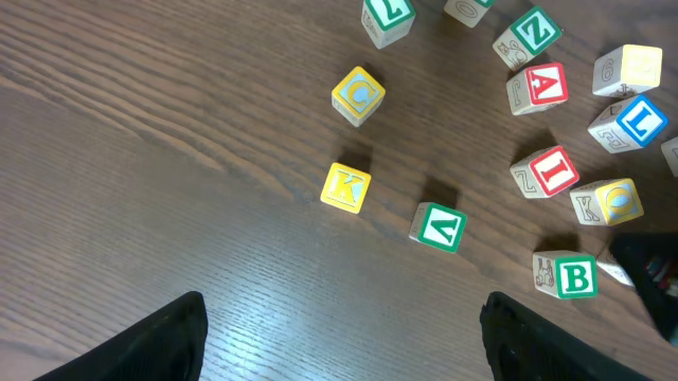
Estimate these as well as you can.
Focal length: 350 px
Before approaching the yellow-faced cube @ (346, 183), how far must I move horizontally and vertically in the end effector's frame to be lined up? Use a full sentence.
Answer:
The in-plane displacement from the gripper axis to the yellow-faced cube @ (346, 183) amounts to 0.004 meters to the right and 0.033 meters down.
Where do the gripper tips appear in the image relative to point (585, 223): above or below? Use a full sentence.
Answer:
The gripper tips appear below point (585, 223) in the image.
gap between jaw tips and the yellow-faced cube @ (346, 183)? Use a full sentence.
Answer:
The straight-line distance between the gripper tips and the yellow-faced cube @ (346, 183) is 0.159 meters.
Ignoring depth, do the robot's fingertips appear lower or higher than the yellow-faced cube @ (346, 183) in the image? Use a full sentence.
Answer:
The robot's fingertips are lower in the image.
